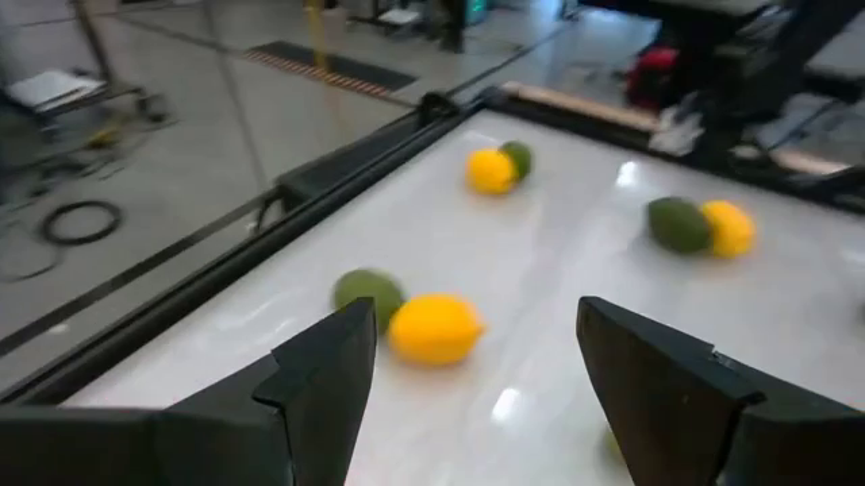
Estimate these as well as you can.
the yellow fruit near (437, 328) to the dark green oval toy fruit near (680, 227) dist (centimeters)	29.8
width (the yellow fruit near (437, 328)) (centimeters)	7.1
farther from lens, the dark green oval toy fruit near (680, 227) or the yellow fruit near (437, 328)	dark green oval toy fruit
